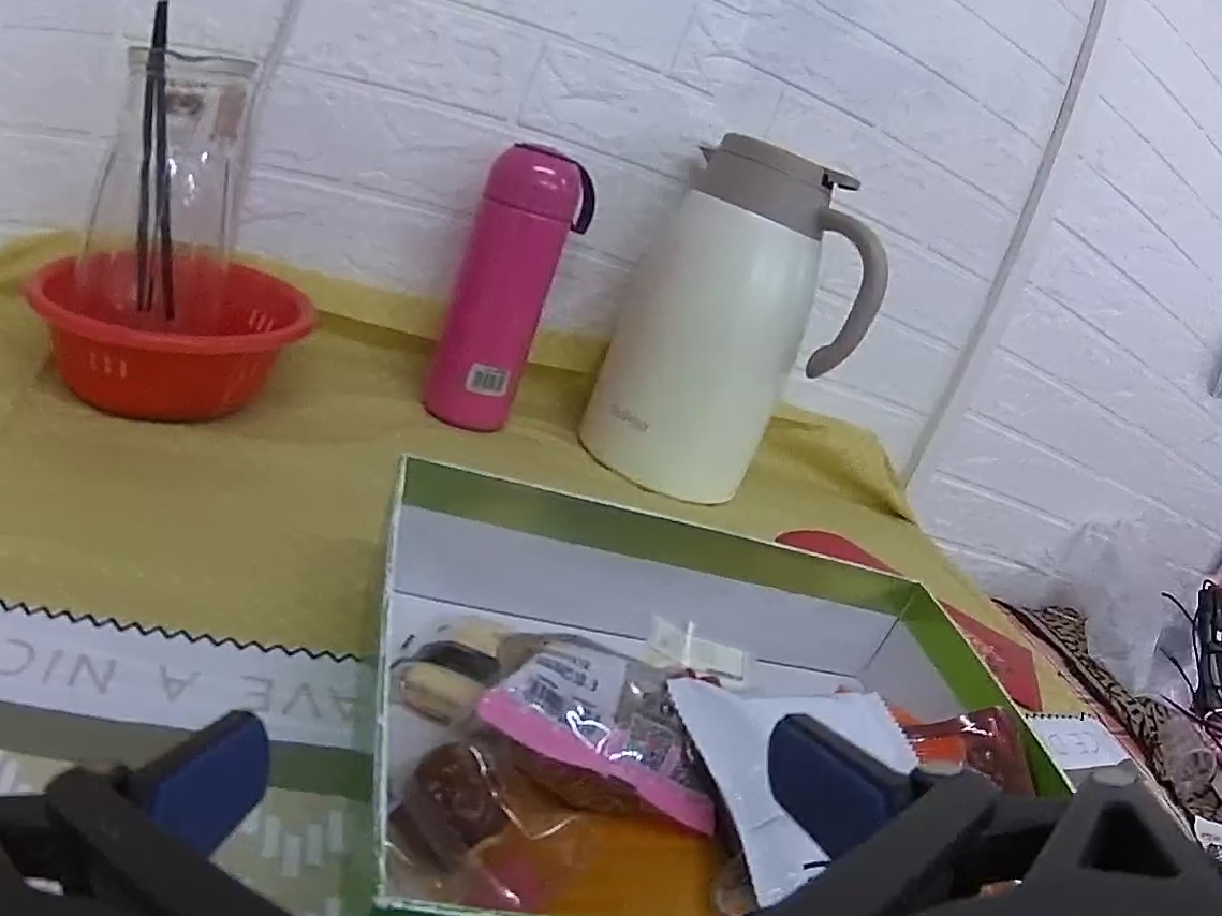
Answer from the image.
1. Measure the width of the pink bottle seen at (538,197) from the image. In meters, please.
0.060 meters
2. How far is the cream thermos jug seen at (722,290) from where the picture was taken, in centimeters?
50.7 centimeters
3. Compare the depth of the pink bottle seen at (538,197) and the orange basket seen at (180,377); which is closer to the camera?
the orange basket
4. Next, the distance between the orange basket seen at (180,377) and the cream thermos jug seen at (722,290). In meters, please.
0.344 meters
